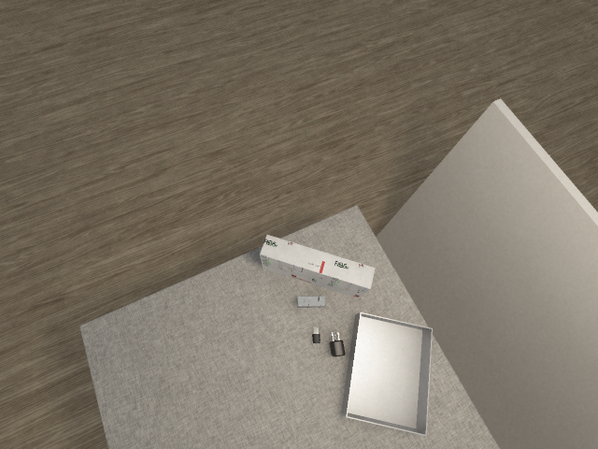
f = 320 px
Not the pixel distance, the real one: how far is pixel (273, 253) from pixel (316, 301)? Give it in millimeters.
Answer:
161 millimeters
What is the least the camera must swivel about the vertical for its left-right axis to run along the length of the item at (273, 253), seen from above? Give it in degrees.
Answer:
17°
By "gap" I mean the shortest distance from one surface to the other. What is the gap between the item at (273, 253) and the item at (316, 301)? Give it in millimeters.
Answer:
22 millimeters
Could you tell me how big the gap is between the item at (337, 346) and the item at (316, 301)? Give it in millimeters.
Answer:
57 millimeters
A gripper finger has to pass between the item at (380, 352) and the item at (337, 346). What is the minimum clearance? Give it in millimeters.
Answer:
16 millimeters
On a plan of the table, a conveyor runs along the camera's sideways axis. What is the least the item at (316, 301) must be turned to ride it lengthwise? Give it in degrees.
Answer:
1°
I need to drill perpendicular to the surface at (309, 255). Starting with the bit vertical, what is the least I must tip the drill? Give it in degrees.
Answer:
0°
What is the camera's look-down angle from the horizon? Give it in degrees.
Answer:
69°
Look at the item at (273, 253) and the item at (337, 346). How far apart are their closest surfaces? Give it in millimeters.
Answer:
88 millimeters
